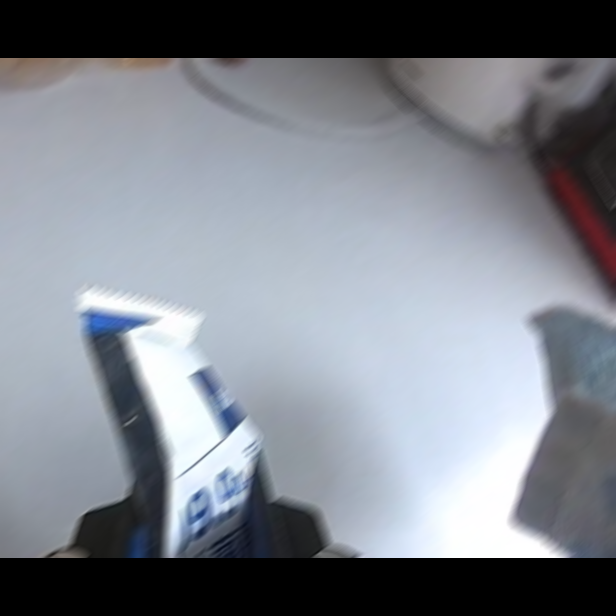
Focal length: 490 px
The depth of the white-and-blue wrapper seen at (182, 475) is 0.08 m.
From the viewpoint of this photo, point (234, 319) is 0.25 m away.
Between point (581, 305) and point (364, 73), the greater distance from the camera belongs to point (364, 73).
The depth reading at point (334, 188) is 0.34 m.
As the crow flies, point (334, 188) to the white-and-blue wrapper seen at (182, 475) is 0.28 m.
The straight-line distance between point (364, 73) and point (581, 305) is 0.30 m.
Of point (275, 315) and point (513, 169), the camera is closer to point (275, 315).
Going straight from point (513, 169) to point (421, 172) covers 0.15 m.
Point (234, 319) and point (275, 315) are 0.02 m apart.
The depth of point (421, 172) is 0.39 m.
